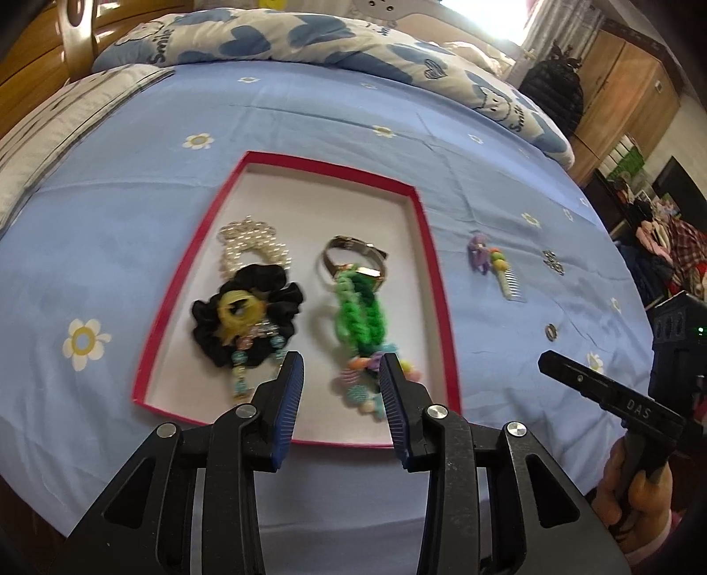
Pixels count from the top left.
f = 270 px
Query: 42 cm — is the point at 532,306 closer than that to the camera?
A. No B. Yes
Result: B
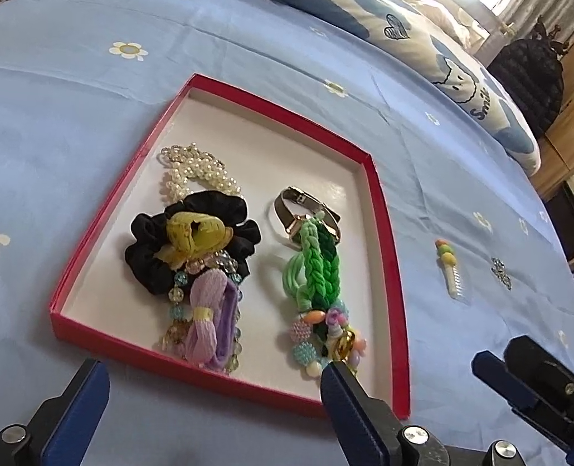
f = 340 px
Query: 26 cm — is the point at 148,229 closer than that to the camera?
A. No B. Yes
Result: B
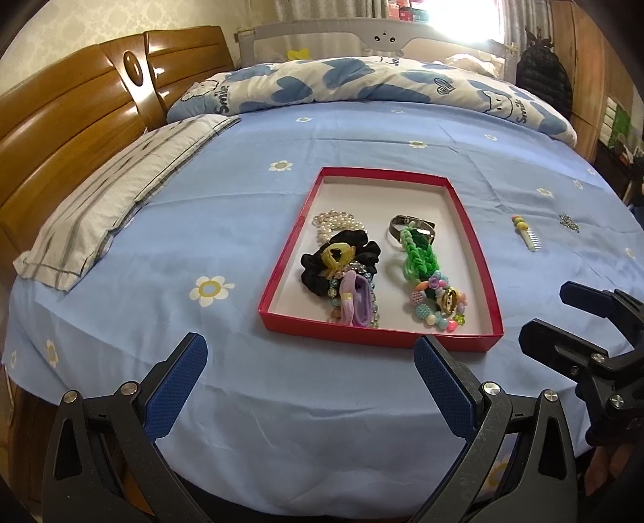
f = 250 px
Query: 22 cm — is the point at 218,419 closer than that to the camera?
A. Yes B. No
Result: A
